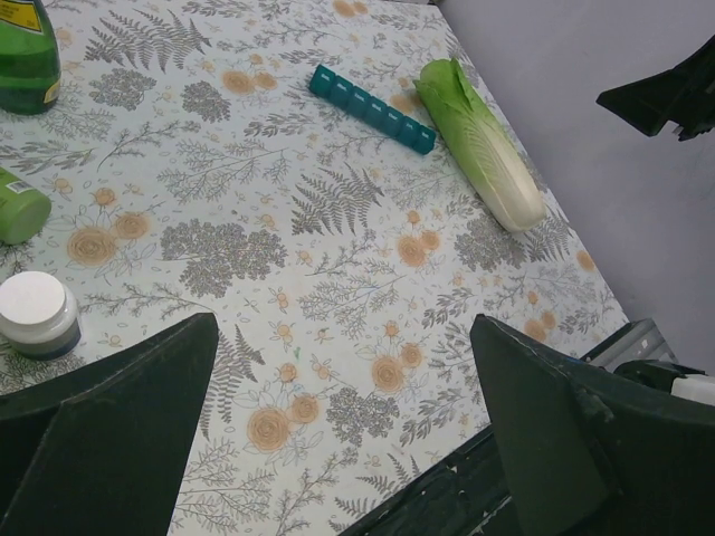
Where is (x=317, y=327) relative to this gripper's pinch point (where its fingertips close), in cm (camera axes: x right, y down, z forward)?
(-3.2, 4.2, 32.5)

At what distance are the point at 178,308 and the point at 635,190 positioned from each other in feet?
2.37

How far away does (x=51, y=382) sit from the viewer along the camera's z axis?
3.48 inches

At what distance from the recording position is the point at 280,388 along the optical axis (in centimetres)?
43.0

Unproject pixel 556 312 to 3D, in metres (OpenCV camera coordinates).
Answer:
(0.315, 0.061, 0.660)

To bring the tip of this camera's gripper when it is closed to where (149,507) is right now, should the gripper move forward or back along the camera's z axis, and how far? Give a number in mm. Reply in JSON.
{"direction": "back", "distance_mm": 48}

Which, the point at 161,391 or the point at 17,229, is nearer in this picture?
the point at 161,391

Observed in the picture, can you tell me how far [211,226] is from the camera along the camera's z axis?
0.47 m

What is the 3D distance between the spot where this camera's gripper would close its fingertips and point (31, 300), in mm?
253

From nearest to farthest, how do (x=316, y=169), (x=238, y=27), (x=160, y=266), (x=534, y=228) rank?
1. (x=160, y=266)
2. (x=316, y=169)
3. (x=238, y=27)
4. (x=534, y=228)

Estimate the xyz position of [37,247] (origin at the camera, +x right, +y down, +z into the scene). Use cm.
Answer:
(-27.5, -2.2, 38.3)

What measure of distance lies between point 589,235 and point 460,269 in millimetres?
343

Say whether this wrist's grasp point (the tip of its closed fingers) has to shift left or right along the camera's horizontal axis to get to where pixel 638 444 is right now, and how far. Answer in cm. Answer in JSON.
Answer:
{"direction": "right", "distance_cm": 4.4}

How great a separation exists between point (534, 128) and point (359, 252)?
0.50m

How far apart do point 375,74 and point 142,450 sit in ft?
2.30

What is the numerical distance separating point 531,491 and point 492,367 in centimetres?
3.7

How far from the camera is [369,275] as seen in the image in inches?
20.94

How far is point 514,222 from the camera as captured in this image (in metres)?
0.65

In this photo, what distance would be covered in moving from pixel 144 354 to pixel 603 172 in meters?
0.83

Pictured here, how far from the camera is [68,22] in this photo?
1.600 feet

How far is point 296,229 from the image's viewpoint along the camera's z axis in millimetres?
512

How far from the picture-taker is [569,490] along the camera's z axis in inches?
3.30

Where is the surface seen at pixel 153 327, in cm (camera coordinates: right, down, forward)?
(-17.9, 5.1, 40.0)

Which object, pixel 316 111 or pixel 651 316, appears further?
pixel 651 316

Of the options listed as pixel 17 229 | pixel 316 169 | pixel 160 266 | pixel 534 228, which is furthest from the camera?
pixel 534 228

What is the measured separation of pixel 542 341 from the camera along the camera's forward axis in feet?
2.04

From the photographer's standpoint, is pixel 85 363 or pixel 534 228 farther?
pixel 534 228
